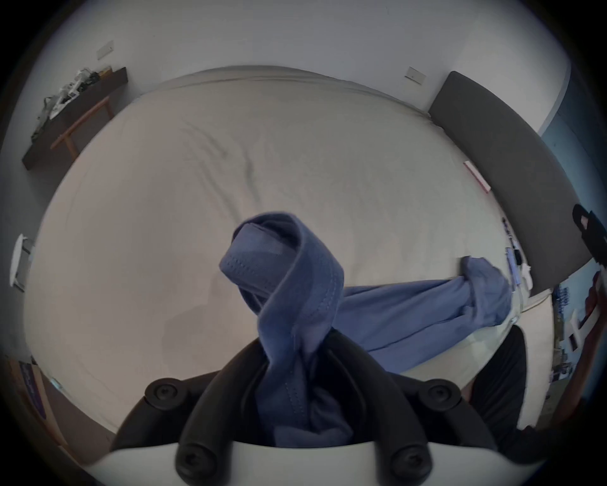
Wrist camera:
closest between the spot at pixel x=456, y=250 and the shirt located at x=393, y=314: shirt located at x=393, y=314
camera distance the spot at pixel x=457, y=198 minus the spot at pixel x=456, y=232 (millimetres): 78
the spot at pixel x=439, y=243 depth value (millimetres): 308
nearest pick (the spot at pixel x=160, y=347, the spot at pixel x=379, y=216): spot at pixel x=160, y=347
dist the shirt located at x=393, y=314 to the spot at pixel x=379, y=216 (millimetres): 171
spatial distance the spot at pixel x=160, y=347 to the spot at pixel x=456, y=232 (millimetres): 607
the spot at pixel x=349, y=122 depth (millimetres): 465
range the spot at pixel x=456, y=250 to the spot at pixel x=349, y=122 (millimetres): 468
